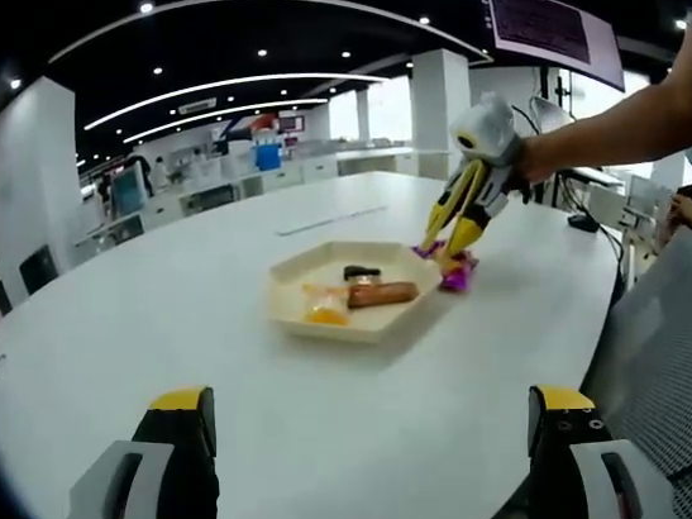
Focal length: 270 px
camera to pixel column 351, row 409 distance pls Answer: approximately 19.1 centimeters
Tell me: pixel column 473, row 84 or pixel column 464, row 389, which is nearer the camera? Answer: pixel column 464, row 389
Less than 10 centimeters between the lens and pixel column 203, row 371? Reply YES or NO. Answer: NO
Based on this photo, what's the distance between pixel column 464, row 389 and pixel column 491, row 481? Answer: approximately 8.9 centimeters
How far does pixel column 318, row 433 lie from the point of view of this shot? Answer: approximately 17.2 centimeters
